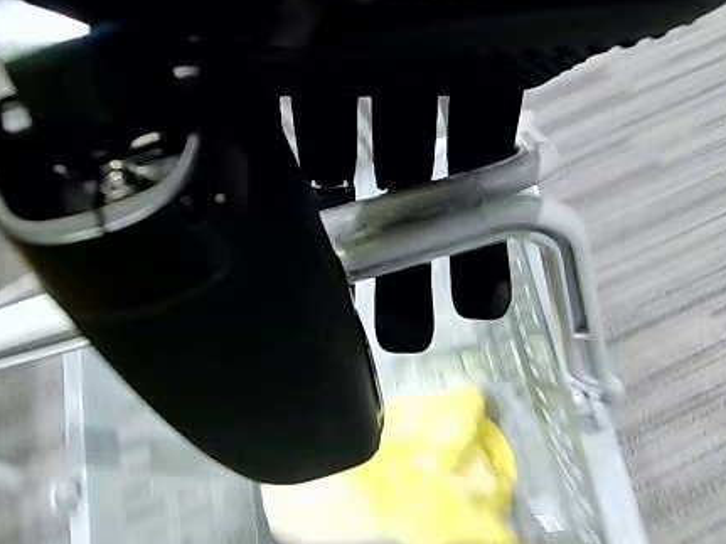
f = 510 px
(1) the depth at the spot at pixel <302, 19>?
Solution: I'd say 0.050 metres.
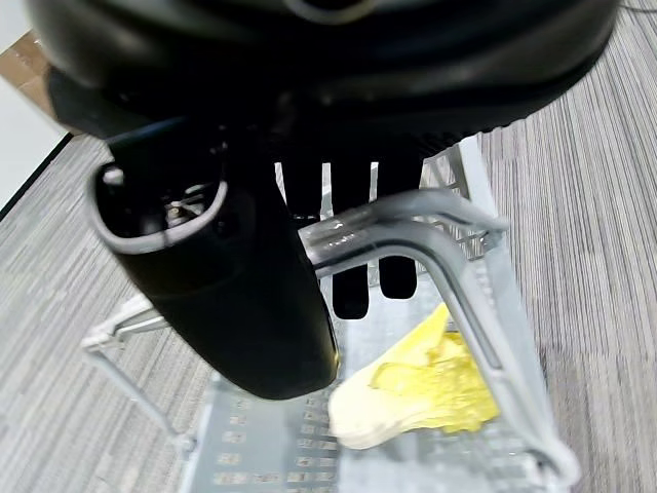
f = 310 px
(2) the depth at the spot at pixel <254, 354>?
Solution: I'd say 0.066 metres.
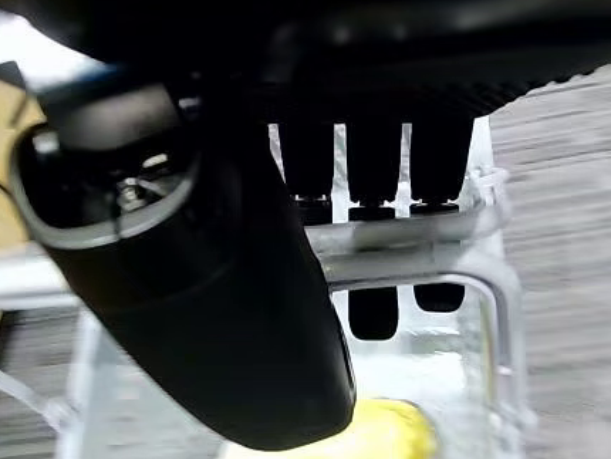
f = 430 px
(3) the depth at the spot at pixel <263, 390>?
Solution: I'd say 0.083 metres.
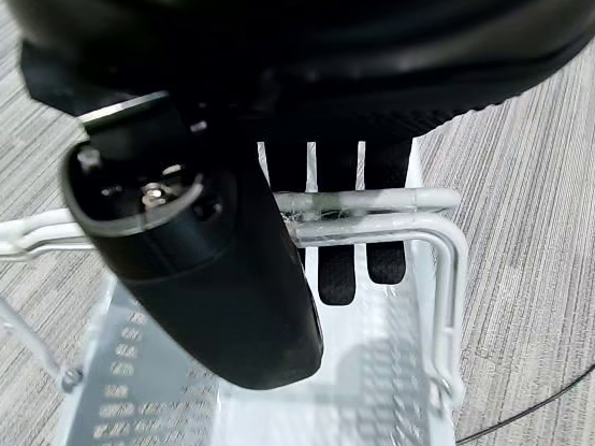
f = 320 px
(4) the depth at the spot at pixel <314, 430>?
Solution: I'd say 0.395 metres.
